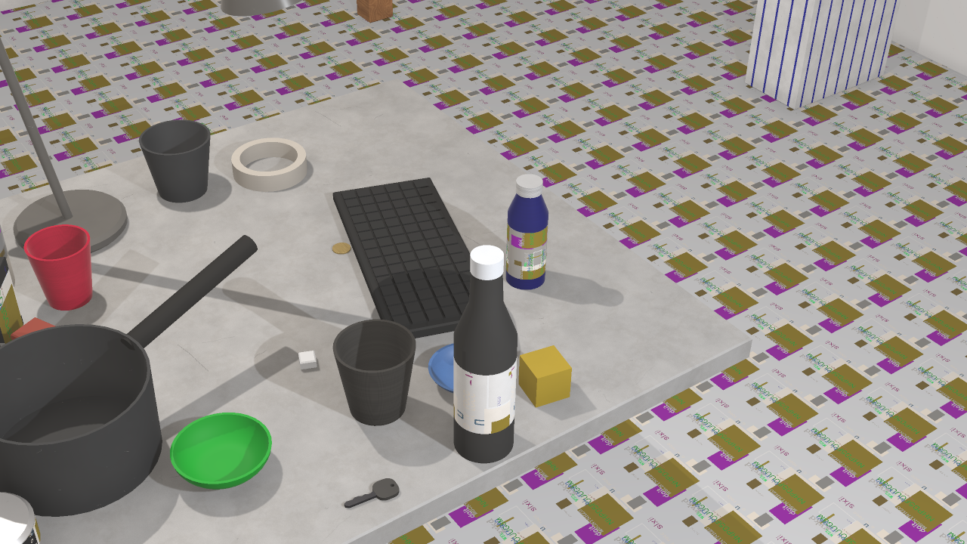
Input: What depth does the camera see the block at (307,360) at? Round it. Tell me briefly.
Output: The depth is 1.3 meters.
Input: The point at (863,301) to the block at (307,360), how far? Round it. Tell me briefly.
Output: 1.8 meters or so.
Input: How far into the scene is the bowl at (220,450), counting from the camera? Round it. Tell me briefly.
Output: 1.2 meters, roughly.
Input: Any idea how far the bowl at (220,450) is from the bottle at (526,235)? Round it. Tell me briefly.
Output: 0.4 meters or so.
Input: Which one is less deep in the scene, the point at (407,315) or the point at (246,159)? Tell me briefly.
Output: The closer one is the point at (407,315).
Input: Give the depth of the point at (863,301) relative to the camera. Round it. Tell me briefly.
Output: Somewhere near 2.8 meters.
Input: Could you figure out which of the point at (934,275) and the point at (335,252) is farther away? Tell me briefly.
Output: The point at (934,275) is deeper.
